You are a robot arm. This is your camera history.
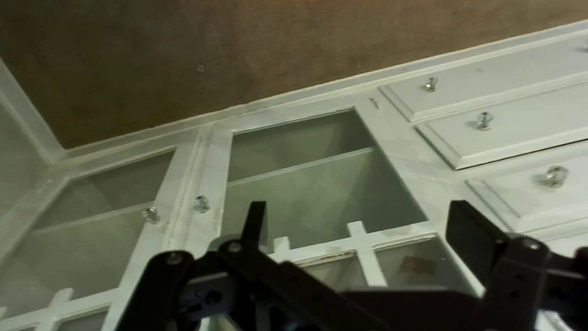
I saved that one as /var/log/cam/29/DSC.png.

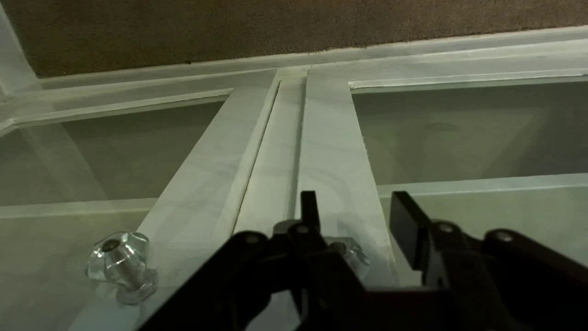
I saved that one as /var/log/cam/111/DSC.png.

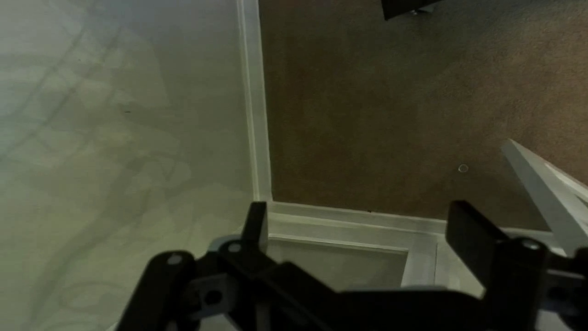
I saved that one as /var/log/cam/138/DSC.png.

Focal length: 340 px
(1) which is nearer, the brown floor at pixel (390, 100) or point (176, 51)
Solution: point (176, 51)
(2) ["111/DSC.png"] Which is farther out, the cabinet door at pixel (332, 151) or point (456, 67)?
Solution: point (456, 67)
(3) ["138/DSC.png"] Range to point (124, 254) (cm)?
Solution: 61.3
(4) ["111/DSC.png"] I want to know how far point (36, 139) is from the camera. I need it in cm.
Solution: 55.4
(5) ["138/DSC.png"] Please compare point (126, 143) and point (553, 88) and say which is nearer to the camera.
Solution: point (126, 143)
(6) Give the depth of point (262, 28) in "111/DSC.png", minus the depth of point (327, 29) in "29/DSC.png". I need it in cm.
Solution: -43.8
